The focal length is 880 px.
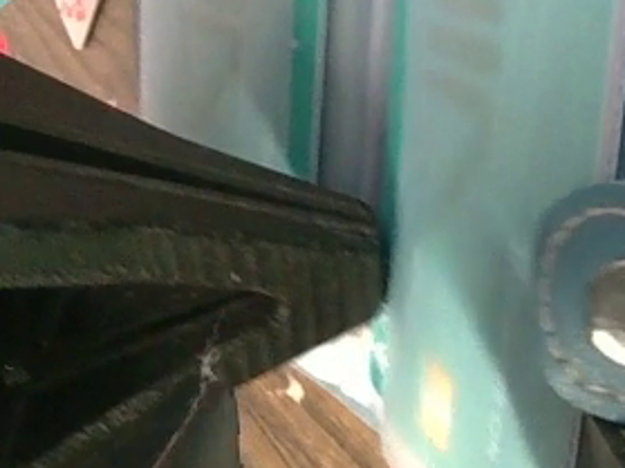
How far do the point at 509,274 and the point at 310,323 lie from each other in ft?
0.13

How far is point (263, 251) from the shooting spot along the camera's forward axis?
0.12 metres

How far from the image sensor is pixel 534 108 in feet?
0.30

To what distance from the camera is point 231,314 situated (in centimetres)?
13.8

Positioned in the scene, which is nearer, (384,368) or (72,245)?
(72,245)

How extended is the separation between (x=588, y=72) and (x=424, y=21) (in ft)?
0.11

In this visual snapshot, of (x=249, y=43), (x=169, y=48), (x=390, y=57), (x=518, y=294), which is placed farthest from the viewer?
(x=169, y=48)

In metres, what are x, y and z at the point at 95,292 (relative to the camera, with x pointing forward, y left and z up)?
(0.155, 0.037, -0.009)

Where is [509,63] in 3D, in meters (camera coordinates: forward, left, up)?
(0.096, -0.022, 0.019)

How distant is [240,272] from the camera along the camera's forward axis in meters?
0.12

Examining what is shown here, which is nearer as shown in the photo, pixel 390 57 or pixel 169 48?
pixel 390 57

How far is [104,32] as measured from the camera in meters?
0.22

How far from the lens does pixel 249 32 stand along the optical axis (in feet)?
0.48

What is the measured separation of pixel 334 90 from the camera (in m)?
0.13

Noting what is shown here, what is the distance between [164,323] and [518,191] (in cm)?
6.9

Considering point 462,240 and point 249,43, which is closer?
point 462,240

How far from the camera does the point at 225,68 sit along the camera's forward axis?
155 mm

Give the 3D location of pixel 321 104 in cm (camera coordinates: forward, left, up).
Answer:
(13.5, -0.1, 2.0)

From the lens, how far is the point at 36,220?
11.2 centimetres

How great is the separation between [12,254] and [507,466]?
0.07m

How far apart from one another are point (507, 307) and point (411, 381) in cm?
3.0

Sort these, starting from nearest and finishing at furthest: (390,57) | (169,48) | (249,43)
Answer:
(390,57), (249,43), (169,48)
